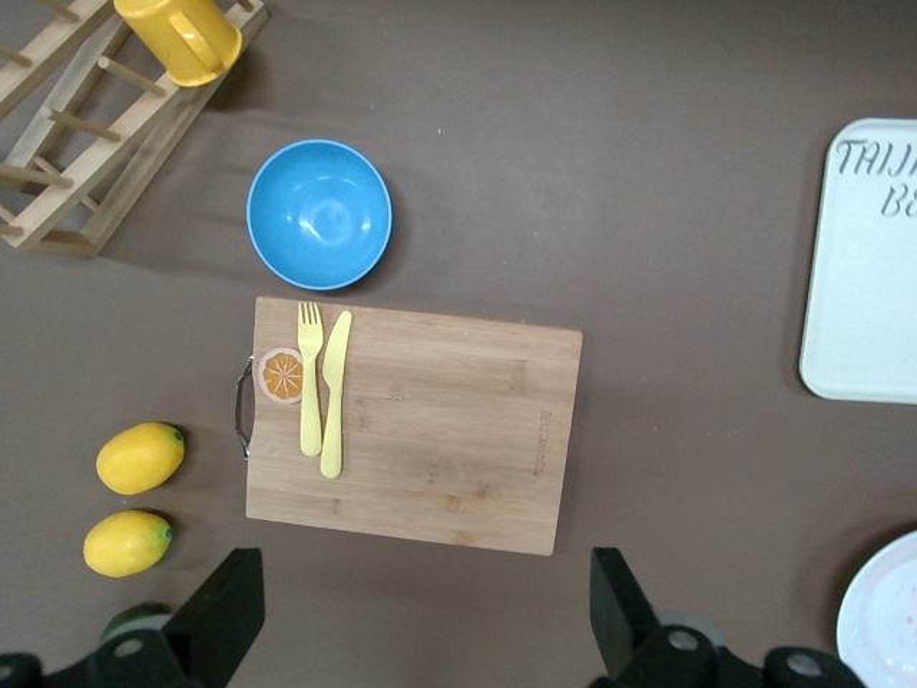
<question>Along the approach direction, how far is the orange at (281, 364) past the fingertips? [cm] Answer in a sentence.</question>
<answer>The forward distance from the fingertips along the tool axis to the orange at (281, 364) is 40.0 centimeters.</answer>
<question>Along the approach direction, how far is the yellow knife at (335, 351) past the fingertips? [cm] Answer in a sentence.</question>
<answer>The forward distance from the fingertips along the tool axis to the yellow knife at (335, 351) is 39.6 centimeters.</answer>
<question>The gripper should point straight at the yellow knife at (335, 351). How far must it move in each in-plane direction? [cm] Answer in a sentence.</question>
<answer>In the plane normal to the approach direction, the tool must move to align with the yellow knife at (335, 351) by 11.8 centimeters to the left and 2.6 centimeters up.</answer>
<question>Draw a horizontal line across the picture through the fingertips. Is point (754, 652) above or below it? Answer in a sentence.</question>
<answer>In the picture, point (754, 652) is below the fingertips.</answer>
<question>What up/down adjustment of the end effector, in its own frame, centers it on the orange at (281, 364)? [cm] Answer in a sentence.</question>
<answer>In the gripper's frame, the orange at (281, 364) sits relative to its pointing line, up or down, at 1.2 centimeters up.</answer>
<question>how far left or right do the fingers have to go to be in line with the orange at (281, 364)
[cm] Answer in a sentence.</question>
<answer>To line the gripper up with the orange at (281, 364), it needs to move 17.4 centimeters to the left.</answer>
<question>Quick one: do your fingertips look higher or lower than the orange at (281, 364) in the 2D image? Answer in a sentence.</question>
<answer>In the 2D image, the fingertips appear lower than the orange at (281, 364).</answer>
